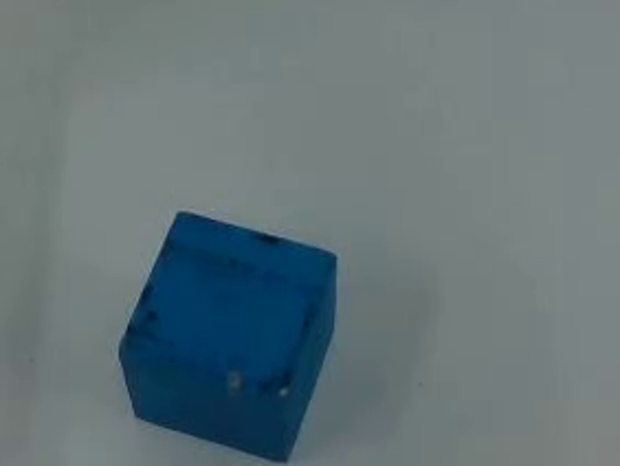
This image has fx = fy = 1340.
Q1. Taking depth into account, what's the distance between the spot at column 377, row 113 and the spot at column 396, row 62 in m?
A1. 0.024

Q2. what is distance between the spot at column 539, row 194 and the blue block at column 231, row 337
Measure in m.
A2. 0.139

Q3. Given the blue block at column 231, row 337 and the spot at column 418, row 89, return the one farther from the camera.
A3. spot at column 418, row 89

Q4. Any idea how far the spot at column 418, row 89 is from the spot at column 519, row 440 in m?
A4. 0.140

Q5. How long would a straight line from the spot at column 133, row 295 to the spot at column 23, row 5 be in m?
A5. 0.136

